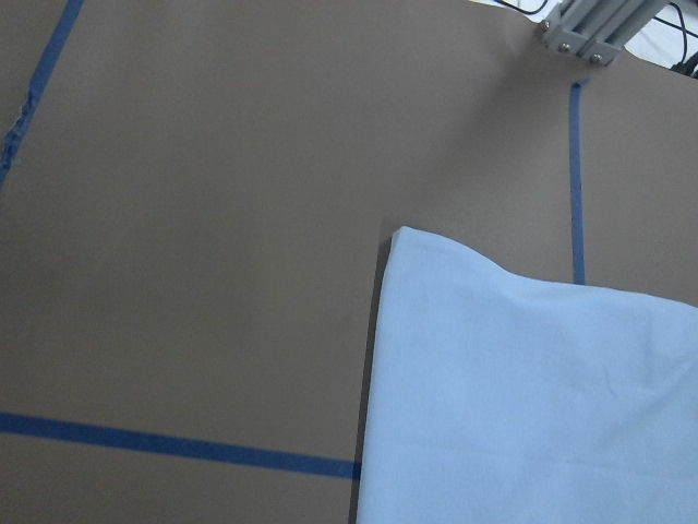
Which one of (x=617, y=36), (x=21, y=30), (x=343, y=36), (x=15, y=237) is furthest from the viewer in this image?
(x=617, y=36)

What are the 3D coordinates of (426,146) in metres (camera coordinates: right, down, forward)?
(0.060, -0.091, 0.391)

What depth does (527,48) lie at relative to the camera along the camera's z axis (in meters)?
0.454

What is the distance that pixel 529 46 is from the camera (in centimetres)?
45.4

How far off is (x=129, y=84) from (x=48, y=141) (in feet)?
0.215

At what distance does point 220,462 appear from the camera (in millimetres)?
284

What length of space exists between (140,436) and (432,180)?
0.851 feet

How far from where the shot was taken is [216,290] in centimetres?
31.5

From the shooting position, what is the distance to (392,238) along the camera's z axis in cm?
35.9

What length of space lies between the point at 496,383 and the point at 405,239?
115mm

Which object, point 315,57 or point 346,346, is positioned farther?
point 315,57

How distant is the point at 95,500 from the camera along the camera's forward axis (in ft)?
0.863

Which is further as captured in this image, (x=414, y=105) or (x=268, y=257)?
(x=414, y=105)

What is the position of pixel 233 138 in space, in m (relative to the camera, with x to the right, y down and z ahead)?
(-0.080, -0.088, 0.352)

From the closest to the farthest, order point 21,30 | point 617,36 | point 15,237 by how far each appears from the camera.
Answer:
1. point 15,237
2. point 21,30
3. point 617,36

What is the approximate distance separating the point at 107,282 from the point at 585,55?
17.07 inches

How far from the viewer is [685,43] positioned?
22.47 inches

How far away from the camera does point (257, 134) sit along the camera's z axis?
358 mm

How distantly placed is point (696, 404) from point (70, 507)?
41.7cm

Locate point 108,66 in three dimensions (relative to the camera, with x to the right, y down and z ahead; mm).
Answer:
(-165, -136, 346)

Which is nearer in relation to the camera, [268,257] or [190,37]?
[268,257]

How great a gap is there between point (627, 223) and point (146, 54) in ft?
1.289

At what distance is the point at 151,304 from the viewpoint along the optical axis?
0.303 m
